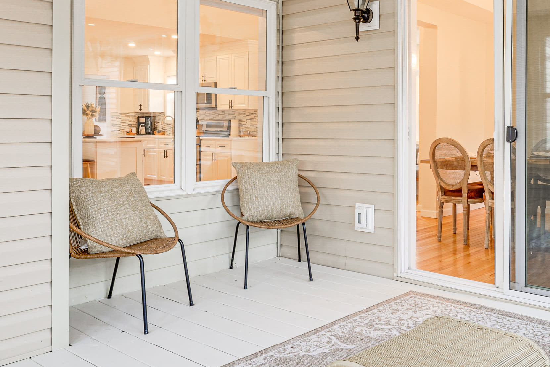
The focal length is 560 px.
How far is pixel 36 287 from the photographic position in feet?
10.8

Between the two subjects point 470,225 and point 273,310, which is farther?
point 470,225

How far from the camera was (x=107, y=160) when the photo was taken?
165 inches

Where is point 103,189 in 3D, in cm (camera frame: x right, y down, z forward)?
(-96, 2, 372)

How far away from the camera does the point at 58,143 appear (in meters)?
3.24

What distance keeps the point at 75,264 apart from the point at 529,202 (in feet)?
9.55

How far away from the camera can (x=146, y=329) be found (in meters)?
3.45

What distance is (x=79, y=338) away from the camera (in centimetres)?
349

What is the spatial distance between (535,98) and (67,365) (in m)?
2.91

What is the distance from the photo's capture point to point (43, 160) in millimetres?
3230

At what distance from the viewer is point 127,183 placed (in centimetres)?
386

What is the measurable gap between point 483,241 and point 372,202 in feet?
5.63

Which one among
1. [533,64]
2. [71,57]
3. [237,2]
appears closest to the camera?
[533,64]

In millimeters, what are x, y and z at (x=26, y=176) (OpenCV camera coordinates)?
(-1168, -54, 3200)

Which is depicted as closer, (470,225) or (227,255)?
(227,255)

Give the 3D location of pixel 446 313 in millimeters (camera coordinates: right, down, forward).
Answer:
(1047, 789, 3350)

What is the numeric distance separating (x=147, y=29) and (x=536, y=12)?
2709 mm

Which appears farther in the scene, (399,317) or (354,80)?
(354,80)

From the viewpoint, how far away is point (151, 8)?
4283 millimetres

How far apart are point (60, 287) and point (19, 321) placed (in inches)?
8.7

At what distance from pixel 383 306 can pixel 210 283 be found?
53.8 inches

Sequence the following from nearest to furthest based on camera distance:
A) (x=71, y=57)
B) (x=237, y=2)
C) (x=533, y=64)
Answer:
(x=533, y=64)
(x=71, y=57)
(x=237, y=2)

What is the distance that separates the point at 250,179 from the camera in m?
4.40
